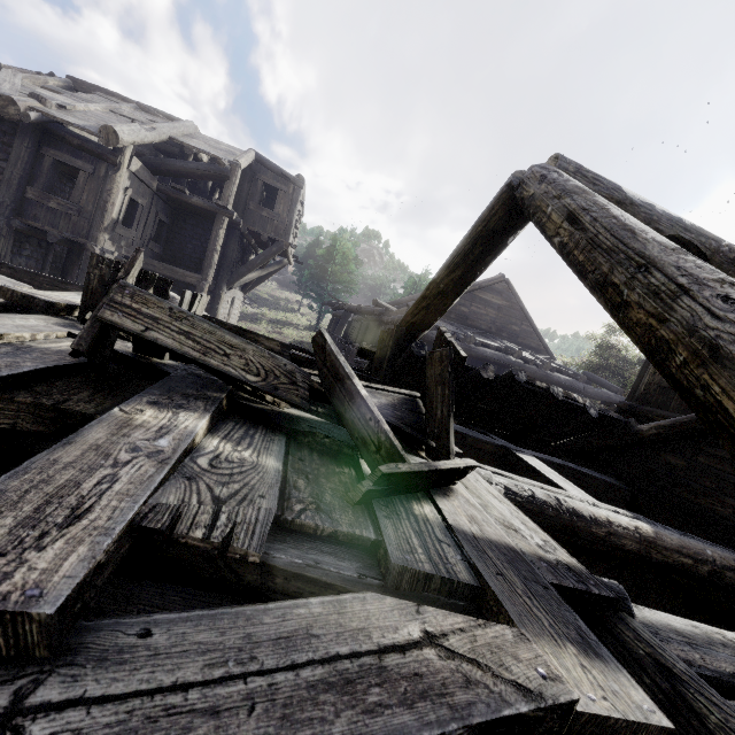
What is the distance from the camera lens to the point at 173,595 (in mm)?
1098

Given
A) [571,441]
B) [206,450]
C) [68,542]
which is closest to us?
[68,542]

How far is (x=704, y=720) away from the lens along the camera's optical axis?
1246 millimetres

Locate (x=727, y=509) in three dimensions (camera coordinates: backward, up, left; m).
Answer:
(-5.03, -1.94, -4.93)

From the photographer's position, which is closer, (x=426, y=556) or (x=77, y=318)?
(x=426, y=556)

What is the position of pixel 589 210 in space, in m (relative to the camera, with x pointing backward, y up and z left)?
(-2.35, 1.00, -1.42)

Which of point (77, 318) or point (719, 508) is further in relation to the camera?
point (719, 508)

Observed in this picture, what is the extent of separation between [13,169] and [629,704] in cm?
1521

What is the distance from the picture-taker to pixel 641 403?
31.2 ft

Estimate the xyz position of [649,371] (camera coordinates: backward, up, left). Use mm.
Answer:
(-9570, -105, -7342)

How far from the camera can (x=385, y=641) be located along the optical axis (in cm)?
90

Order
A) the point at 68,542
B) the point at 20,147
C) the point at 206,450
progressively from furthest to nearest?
the point at 20,147
the point at 206,450
the point at 68,542

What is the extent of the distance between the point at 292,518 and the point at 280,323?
3202 cm

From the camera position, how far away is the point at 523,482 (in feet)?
12.6

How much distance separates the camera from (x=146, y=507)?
1.05 m

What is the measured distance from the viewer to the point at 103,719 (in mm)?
644

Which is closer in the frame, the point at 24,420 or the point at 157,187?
the point at 24,420

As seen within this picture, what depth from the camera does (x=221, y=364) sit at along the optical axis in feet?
6.31

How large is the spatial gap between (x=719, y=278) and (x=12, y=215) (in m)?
14.9

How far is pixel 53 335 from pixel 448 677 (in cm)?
288

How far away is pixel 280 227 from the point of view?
53.5ft

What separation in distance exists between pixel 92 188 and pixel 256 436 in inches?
503

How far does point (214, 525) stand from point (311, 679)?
0.52m
